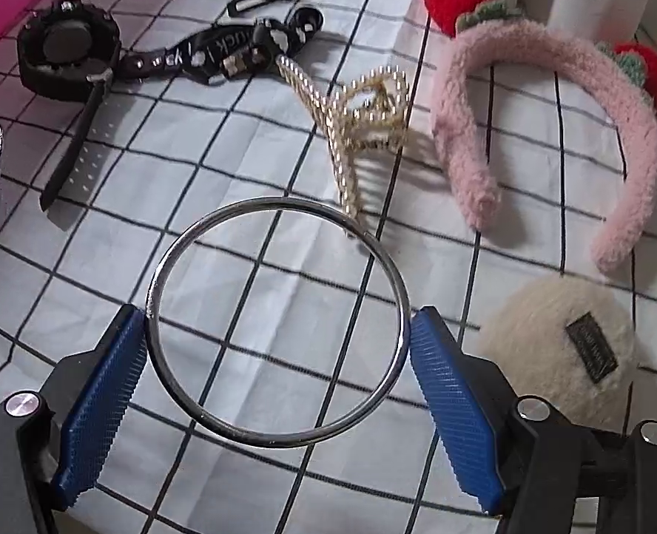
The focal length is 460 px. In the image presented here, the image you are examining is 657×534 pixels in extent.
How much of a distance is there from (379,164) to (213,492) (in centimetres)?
16.8

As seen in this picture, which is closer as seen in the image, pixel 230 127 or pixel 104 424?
pixel 104 424

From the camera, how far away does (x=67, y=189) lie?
0.211 metres

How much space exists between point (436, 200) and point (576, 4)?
7.66 inches

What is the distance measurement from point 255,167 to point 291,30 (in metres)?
0.089

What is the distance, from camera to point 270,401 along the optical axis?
175 mm

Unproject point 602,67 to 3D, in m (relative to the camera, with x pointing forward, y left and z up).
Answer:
(0.231, -0.179, 0.118)

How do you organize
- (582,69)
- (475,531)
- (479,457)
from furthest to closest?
(582,69)
(475,531)
(479,457)

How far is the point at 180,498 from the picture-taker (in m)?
0.155

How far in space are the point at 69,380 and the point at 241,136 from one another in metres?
0.175

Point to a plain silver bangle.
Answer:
(276, 211)

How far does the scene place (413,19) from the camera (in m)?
0.276

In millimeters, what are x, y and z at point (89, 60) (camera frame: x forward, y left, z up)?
(248, 157, 134)

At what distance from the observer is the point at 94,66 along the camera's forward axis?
0.248 meters

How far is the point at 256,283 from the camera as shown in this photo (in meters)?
0.195

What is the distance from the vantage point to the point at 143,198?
210 millimetres

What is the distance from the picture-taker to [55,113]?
233 millimetres

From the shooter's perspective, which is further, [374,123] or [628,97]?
[628,97]

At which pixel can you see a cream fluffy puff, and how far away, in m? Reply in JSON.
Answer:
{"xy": [564, 356], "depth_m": 0.145}
